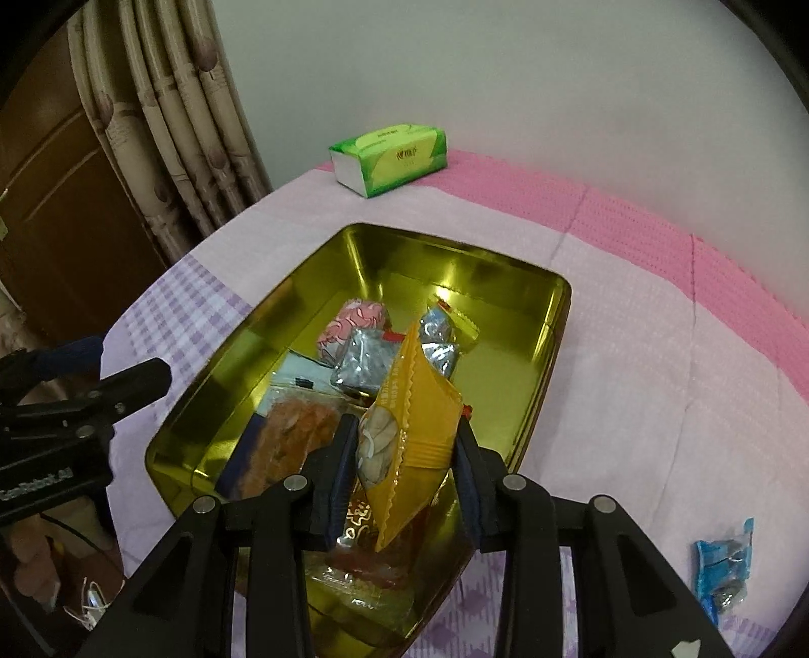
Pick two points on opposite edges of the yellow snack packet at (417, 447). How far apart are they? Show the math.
Real size ≈ 3.2 cm
Edge pixels: (362, 418), (449, 464)
Size in the image = √((449 - 362)² + (464 - 418)²) = 98 px
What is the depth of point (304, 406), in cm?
15.8
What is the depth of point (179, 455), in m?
0.156
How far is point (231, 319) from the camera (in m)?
0.256
